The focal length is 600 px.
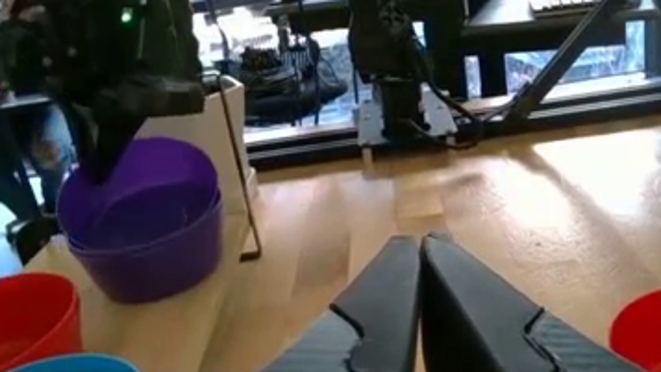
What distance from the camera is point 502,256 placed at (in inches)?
20.42

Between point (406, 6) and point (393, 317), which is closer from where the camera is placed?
point (393, 317)

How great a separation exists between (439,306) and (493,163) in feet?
2.133

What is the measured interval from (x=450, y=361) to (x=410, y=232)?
51.0 cm

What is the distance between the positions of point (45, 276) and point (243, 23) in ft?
9.685

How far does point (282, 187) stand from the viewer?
74.8 cm

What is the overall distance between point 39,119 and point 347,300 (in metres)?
2.642

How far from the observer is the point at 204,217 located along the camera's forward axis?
0.481 meters

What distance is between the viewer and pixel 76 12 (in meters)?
0.399

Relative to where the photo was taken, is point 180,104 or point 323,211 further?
point 323,211

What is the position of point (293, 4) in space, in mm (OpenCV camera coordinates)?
(-80, -397, 1299)

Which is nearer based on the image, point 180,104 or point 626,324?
point 626,324

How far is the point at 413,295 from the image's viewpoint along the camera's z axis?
0.078 m

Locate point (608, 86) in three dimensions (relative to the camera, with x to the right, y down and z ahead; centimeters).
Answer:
(39.0, -14.0, 81.2)

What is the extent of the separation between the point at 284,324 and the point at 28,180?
240.5cm

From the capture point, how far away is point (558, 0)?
1164 millimetres

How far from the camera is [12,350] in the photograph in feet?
1.377

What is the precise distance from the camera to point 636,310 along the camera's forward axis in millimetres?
354

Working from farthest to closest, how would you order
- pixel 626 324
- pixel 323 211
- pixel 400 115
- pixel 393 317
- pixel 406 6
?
pixel 406 6, pixel 400 115, pixel 323 211, pixel 626 324, pixel 393 317

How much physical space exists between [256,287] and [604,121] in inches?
20.16

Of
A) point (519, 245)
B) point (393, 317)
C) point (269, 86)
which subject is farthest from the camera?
point (269, 86)

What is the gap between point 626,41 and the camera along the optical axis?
1001 mm

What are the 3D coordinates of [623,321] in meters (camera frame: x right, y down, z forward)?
(0.174, 0.080, 0.350)
